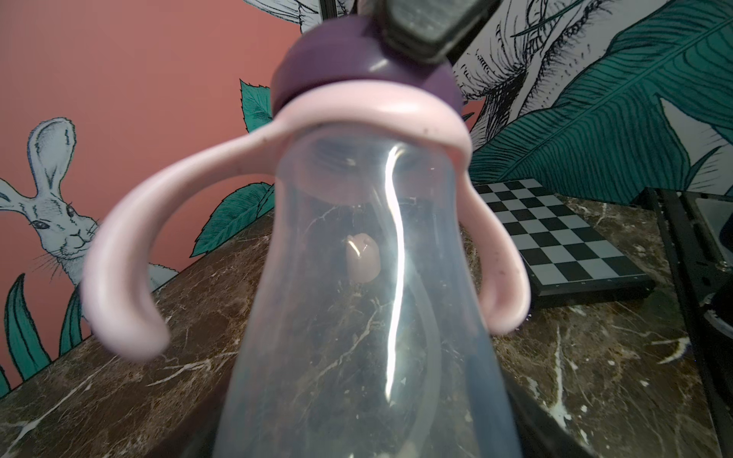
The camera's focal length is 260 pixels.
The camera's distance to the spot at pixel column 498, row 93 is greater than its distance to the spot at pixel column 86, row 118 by 18.3 cm.
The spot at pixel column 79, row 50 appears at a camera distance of 37.4 cm.
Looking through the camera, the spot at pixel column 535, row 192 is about 50.1 cm away.
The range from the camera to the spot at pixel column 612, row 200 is 55.6 cm.
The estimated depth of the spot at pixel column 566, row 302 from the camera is 33.9 cm.
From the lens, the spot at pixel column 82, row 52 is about 37.7 cm away.
